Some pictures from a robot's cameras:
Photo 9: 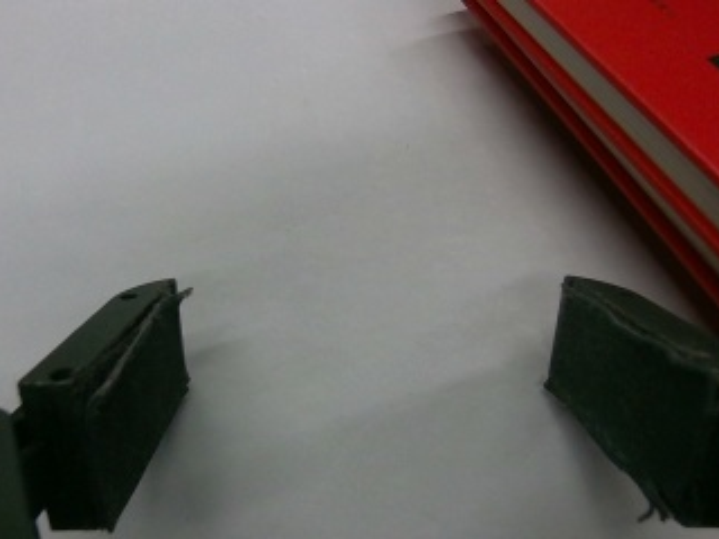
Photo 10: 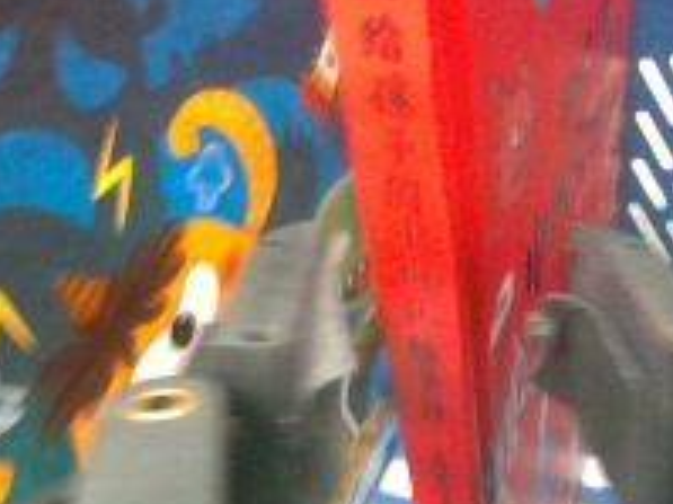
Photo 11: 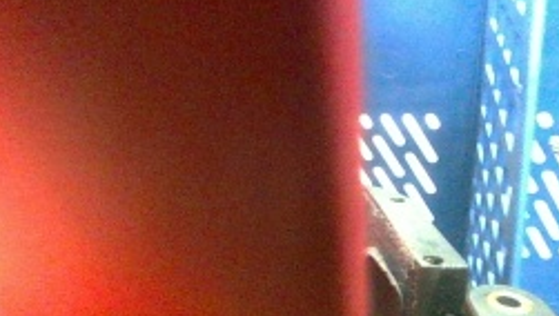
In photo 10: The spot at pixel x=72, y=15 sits 5.4 in from the camera.
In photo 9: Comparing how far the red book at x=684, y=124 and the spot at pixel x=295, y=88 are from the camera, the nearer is the red book at x=684, y=124.
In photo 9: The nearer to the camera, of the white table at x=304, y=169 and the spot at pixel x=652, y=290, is the spot at pixel x=652, y=290.
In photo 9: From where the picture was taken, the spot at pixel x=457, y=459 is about 3.8 in away.
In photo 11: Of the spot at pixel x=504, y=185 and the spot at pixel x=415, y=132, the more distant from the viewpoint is the spot at pixel x=415, y=132.
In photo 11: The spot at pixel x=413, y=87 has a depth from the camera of 9.4 in.
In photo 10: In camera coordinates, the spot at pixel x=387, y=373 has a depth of 10.8 in.
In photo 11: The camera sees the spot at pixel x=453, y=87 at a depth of 9.2 in.
